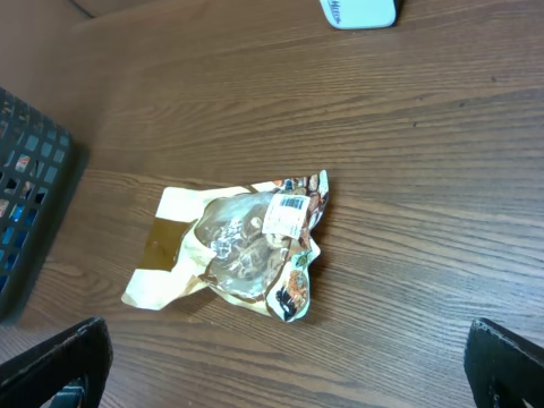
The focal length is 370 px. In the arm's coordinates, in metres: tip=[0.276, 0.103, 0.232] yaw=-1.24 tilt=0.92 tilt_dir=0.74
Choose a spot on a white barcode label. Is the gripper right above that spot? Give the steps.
White barcode label: at (285, 217)
Going straight down, the gripper lands at: (426, 347)
Gap right in the picture ≈ -0.113 m
Gap up in the picture ≈ 0.119 m
Picture right, in the arm's axes = (cos(yaw), sin(yaw)) = (cos(-1.24), sin(-1.24)) = (0.325, -0.946)
Picture up, in the arm's axes = (-sin(yaw), cos(yaw)) = (0.946, 0.325)
Move = gap right × picture right + gap up × picture up = -0.113 × (0.325, -0.946) + 0.119 × (0.946, 0.325) = (0.076, 0.146) m
Target = tip + move = (0.276, 0.103) + (0.076, 0.146) = (0.352, 0.249) m
Length of the move = √(0.076² + 0.146²) = 0.165 m
Lined up (within 0.02 m)? 0.165 ≥ 0.02, so no
